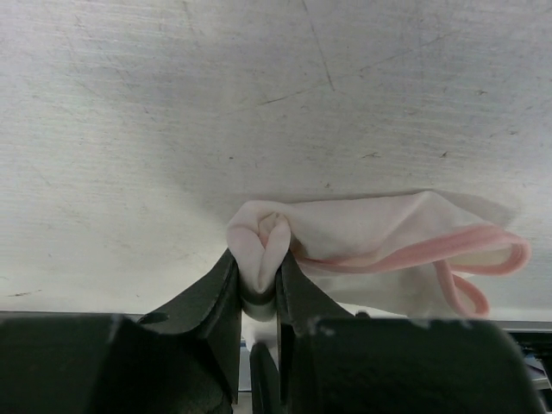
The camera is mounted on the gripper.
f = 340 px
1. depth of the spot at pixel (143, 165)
about 11.3 cm
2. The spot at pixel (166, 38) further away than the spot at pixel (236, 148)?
no
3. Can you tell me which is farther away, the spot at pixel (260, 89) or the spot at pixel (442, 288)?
the spot at pixel (442, 288)
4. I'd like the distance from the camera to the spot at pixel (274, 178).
about 12.1 cm
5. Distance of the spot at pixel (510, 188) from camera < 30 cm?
yes
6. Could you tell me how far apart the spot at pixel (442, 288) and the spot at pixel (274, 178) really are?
about 10.9 cm
